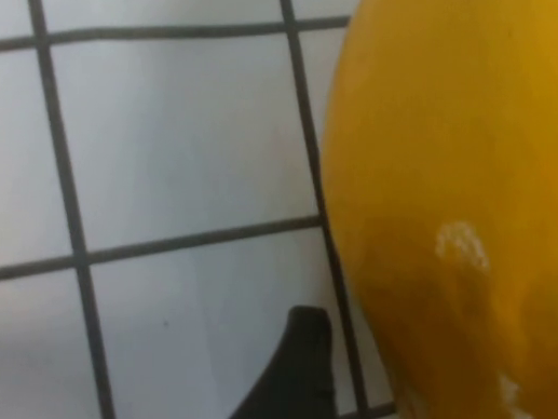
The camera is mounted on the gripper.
pixel (162, 377) depth (inches)	4.7
pixel (95, 52) distance to camera (inches)	4.9
distance camera to pixel (11, 269) (inches)	4.6
pixel (82, 274) camera range (inches)	4.7
pixel (196, 93) depth (from camera) (inches)	5.0
pixel (199, 303) camera range (inches)	4.8
distance from camera to pixel (213, 175) (inches)	5.0
